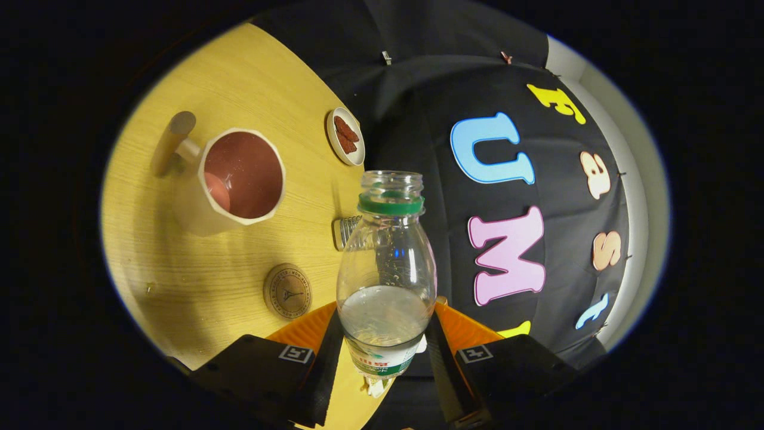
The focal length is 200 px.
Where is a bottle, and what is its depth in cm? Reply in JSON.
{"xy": [385, 278], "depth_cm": 9.4}
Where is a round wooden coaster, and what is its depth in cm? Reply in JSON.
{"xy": [287, 296], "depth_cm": 23.6}
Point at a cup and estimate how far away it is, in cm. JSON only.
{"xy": [237, 160], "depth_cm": 13.1}
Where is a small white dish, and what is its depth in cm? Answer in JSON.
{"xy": [354, 162], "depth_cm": 55.9}
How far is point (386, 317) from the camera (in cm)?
9.4
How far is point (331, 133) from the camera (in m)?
0.454
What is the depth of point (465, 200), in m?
0.613
